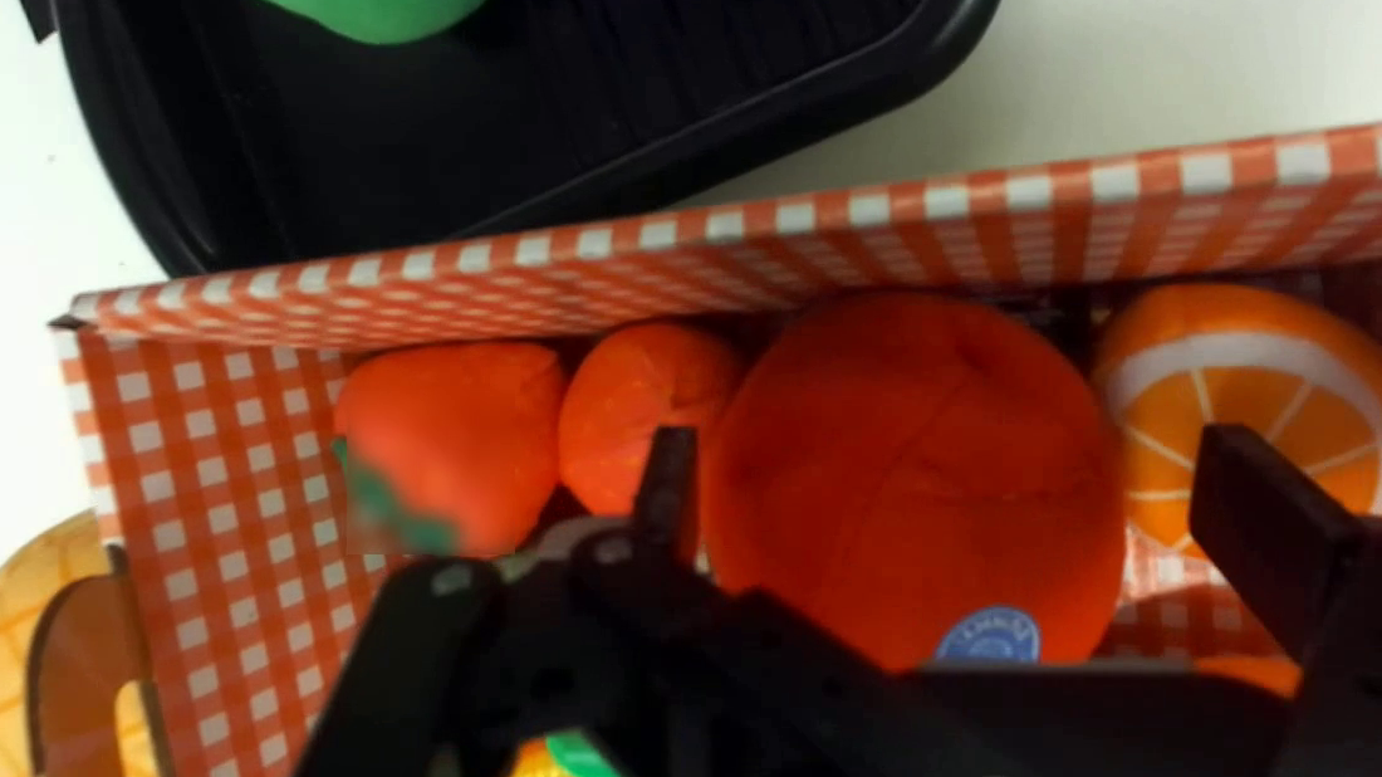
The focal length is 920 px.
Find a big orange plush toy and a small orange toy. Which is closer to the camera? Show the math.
Big orange plush toy: pixel (926, 487), depth ≈ 15.5 cm
Small orange toy: pixel (637, 410), depth ≈ 19.1 cm
Compare the depths: 15.5 < 19.1
Closer to the camera: big orange plush toy
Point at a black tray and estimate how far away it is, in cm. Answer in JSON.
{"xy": [560, 121], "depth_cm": 24.6}
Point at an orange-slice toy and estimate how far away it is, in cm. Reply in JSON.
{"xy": [1264, 386], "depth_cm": 16.4}
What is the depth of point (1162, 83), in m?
0.201
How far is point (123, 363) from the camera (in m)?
0.187
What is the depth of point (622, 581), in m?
0.108
